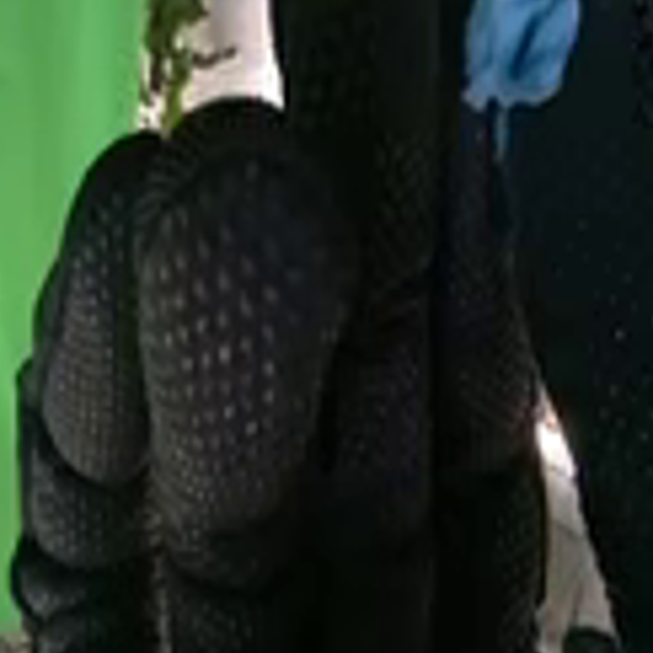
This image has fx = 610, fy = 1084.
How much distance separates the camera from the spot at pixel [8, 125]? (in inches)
approximately 44.4 in
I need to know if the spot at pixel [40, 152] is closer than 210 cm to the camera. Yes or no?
yes
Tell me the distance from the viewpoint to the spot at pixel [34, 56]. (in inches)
approximately 44.8 in
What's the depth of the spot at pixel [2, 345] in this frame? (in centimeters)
approximately 119.0 cm
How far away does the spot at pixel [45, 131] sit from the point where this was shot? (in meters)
approximately 1.177 m
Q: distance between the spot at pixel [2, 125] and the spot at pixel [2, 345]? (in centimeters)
approximately 24.9 cm
